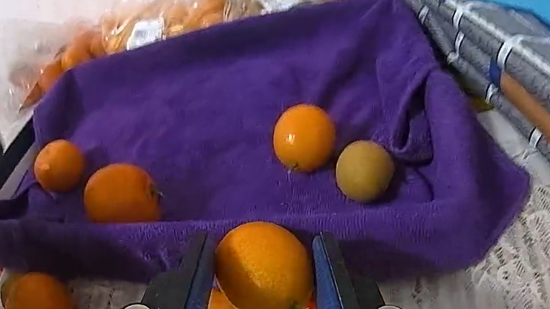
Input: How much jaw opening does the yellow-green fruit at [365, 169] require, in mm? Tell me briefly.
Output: The yellow-green fruit at [365, 169] has a width of 26 mm.
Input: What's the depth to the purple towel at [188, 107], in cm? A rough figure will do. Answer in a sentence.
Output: The purple towel at [188, 107] is at a depth of 29 cm.
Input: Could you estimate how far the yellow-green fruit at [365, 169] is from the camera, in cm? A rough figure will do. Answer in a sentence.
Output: Measured from the camera, the yellow-green fruit at [365, 169] is 16 cm away.
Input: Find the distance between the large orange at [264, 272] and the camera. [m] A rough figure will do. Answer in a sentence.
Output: Seen from the camera, the large orange at [264, 272] lies at a depth of 0.11 m.
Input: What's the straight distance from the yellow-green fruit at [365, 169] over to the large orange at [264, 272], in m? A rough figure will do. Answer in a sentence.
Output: The segment joining the yellow-green fruit at [365, 169] and the large orange at [264, 272] has a length of 0.08 m.
